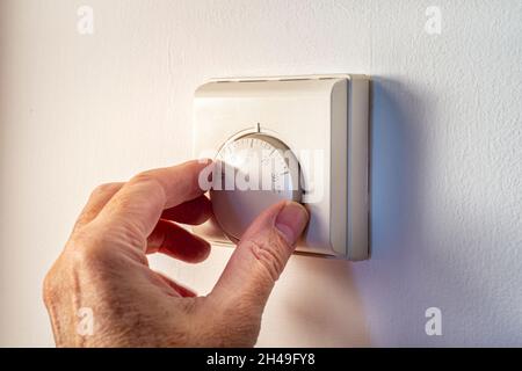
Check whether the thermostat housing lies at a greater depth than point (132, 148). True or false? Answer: false
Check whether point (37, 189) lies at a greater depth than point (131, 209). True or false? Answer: true
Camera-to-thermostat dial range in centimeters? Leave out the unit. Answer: 45.8
